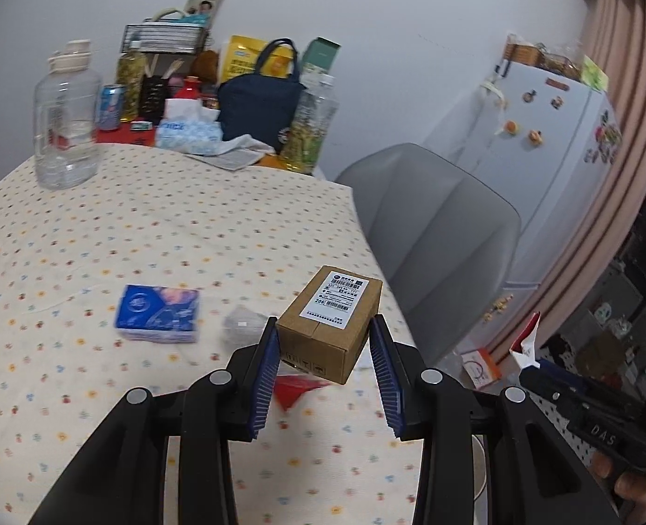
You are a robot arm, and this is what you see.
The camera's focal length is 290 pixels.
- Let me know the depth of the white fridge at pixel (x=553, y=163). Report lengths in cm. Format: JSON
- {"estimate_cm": 73.2}
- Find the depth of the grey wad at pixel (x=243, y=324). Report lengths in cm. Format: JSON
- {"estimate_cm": 17.9}
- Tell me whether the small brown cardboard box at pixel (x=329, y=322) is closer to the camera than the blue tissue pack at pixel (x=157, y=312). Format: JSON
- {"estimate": true}
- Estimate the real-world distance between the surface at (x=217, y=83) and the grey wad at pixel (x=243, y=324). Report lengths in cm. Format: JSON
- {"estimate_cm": 86.1}
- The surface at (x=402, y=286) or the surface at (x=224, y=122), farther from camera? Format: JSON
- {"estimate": "surface at (x=402, y=286)"}
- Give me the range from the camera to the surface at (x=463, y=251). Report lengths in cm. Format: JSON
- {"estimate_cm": 58.1}
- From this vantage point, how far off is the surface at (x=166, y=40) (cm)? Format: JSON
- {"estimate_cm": 54.8}
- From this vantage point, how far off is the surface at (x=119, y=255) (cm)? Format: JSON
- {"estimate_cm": 26.1}
